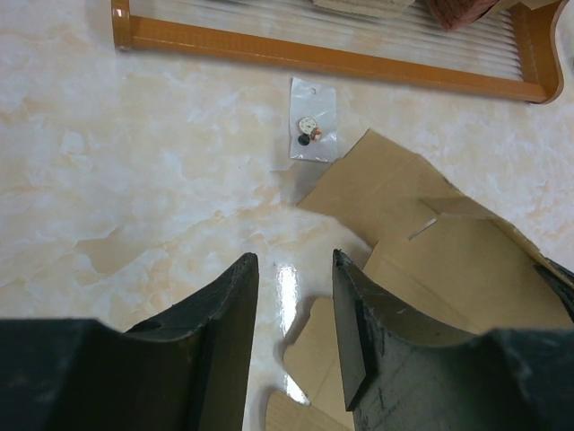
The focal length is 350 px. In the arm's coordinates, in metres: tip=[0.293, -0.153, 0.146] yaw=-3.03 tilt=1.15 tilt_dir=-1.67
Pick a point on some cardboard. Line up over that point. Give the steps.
Cardboard: pixel (447, 256)
Going straight down, the gripper lands at: (225, 277)
Gap right in the picture ≈ 0.184 m
Gap up in the picture ≈ 0.020 m
Picture right, in the arm's axes = (cos(yaw), sin(yaw)) = (cos(-3.03), sin(-3.03)) = (-0.994, -0.111)
Picture up, in the arm's axes = (-sin(yaw), cos(yaw)) = (0.111, -0.994)
Move = gap right × picture right + gap up × picture up = 0.184 × (-0.994, -0.111) + 0.020 × (0.111, -0.994) = (-0.181, -0.040) m
New position = tip + move = (0.293, -0.153) + (-0.181, -0.040) = (0.112, -0.193) m
Distance to move = √((-0.181)² + (-0.040)²) = 0.185 m
Lined up to begin with (within 0.02 m)? 0.185 ≥ 0.02, so no
